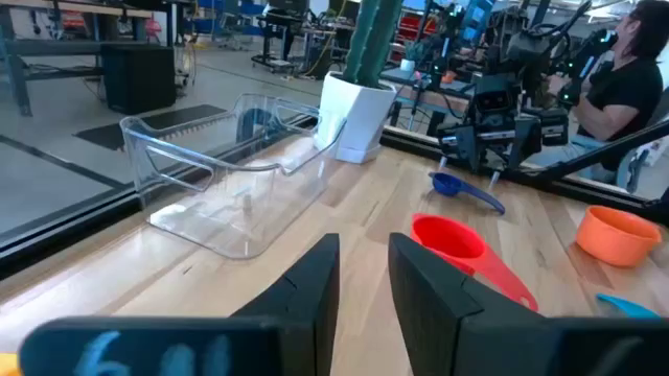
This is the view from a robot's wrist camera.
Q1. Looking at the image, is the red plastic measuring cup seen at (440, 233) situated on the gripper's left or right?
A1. right

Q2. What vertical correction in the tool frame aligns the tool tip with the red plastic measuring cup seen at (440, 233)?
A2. down 0.123 metres

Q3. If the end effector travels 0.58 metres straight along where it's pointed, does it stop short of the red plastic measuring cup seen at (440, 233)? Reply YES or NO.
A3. NO

